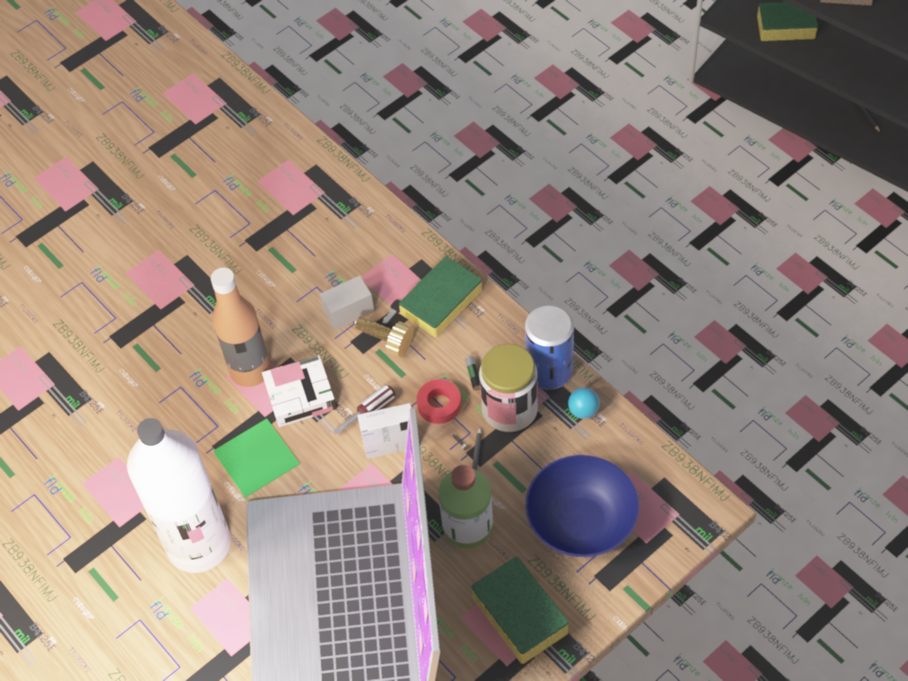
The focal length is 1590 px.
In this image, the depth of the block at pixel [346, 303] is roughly two hundred twenty-eight centimetres.
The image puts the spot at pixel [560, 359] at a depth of two hundred seventeen centimetres.
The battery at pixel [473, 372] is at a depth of two hundred twenty-four centimetres.
